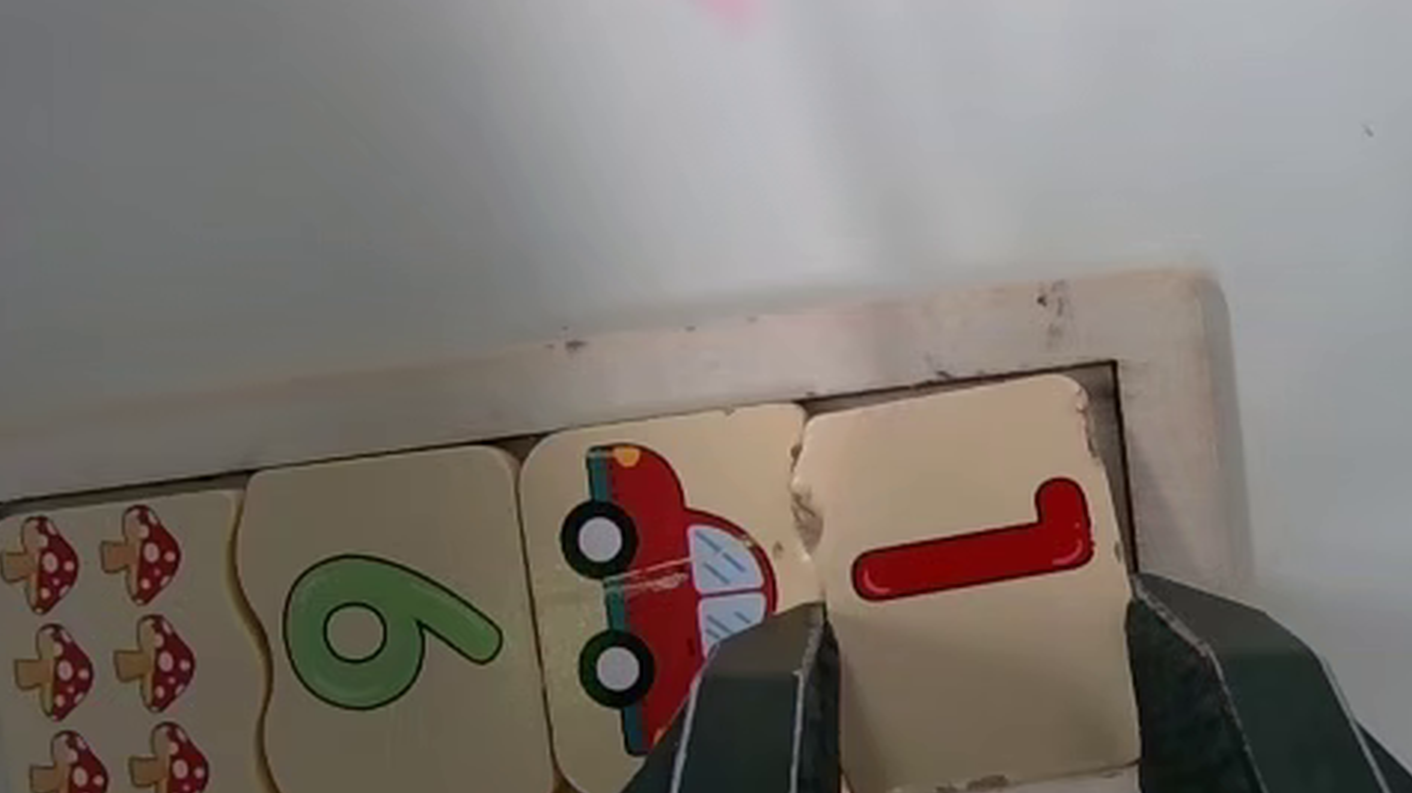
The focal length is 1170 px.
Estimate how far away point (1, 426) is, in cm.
11.6
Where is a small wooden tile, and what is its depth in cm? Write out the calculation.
Pixel: (661, 527)
Opposite edges: (540, 621), (814, 586)
Apparent size = √((814 − 540)² + (621 − 586)²) = 276 px
True size ≈ 2.6 cm
Distance = focal length × true size / apparent size = 1170 × 2.6 / 276 = 11.0 cm
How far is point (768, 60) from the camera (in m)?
0.109
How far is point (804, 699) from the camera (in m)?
0.082
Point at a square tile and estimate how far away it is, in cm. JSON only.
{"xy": [120, 631], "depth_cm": 11.5}
